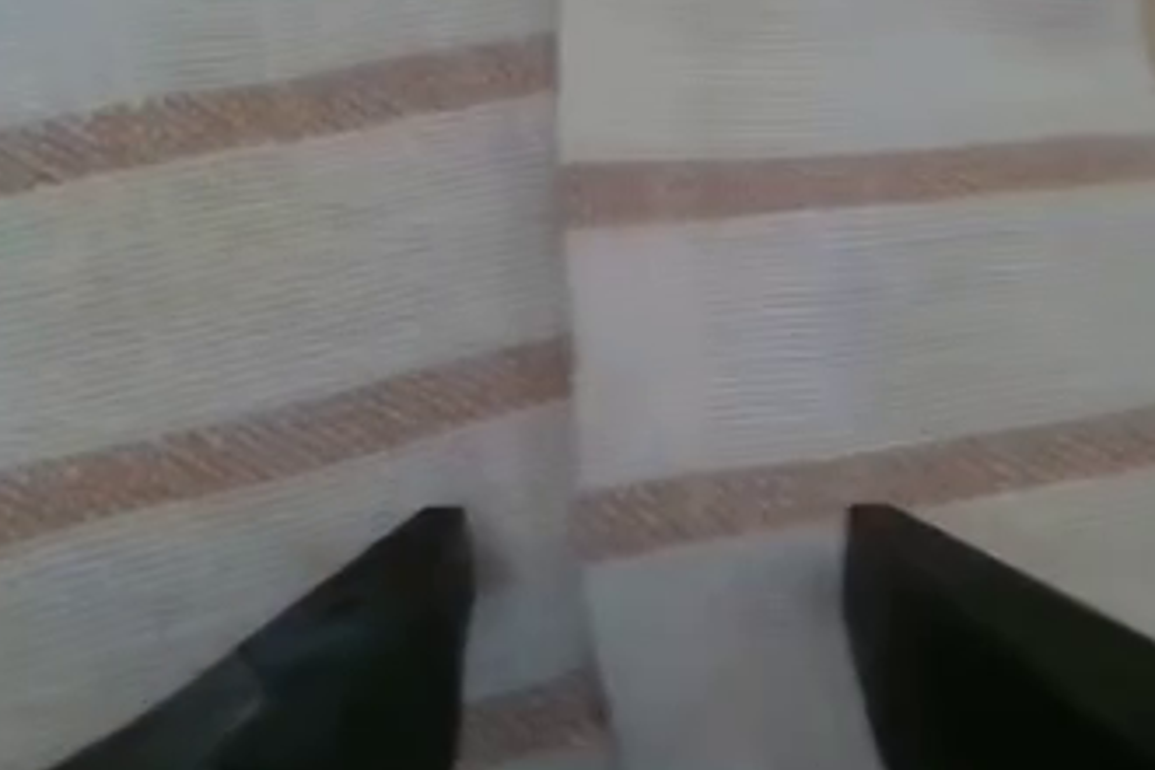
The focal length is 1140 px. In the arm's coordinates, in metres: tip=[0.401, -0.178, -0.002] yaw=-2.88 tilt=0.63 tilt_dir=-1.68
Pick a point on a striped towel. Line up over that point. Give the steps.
Striped towel: pixel (85, 124)
Where the gripper would land: (637, 579)
Gap right in the image ≈ -0.054 m
Gap up in the image ≈ 0.041 m
Image right, in the arm's axes = (cos(yaw), sin(yaw)) = (cos(-2.88), sin(-2.88)) = (-0.966, -0.259)
Image up, in the arm's axes = (-sin(yaw), cos(yaw)) = (0.259, -0.966)
Move = gap right × image right + gap up × image up = -0.054 × (-0.966, -0.259) + 0.041 × (0.259, -0.966) = (0.063, -0.026) m
Goal = tip + move = (0.401, -0.178) + (0.063, -0.026) = (0.464, -0.204) m
Length of the move = √(0.063² + (-0.026)²) = 0.068 m
Already lined up (within 0.02 m)? 0.068 ≥ 0.02, so no
